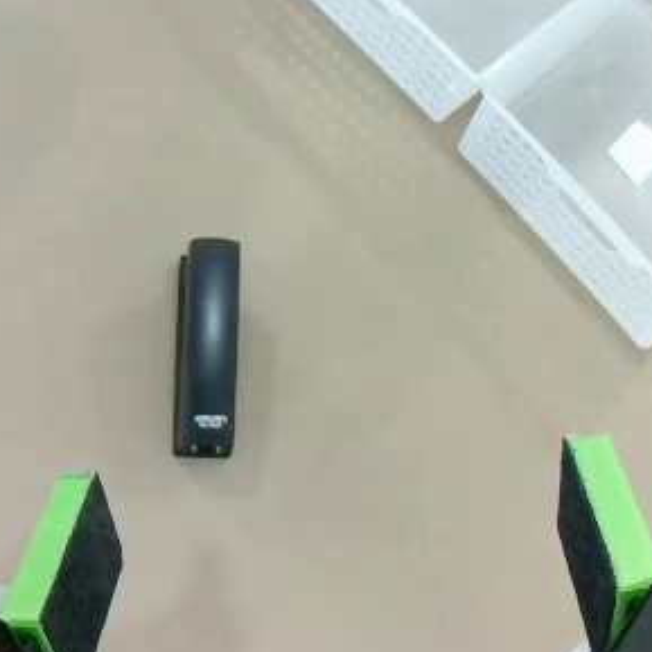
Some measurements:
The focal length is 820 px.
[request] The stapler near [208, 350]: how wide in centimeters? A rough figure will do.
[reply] Approx. 3 cm.
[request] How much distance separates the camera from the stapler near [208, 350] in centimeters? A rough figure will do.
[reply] Approx. 42 cm.
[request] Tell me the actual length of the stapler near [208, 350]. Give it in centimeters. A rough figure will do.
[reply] Approx. 12 cm.
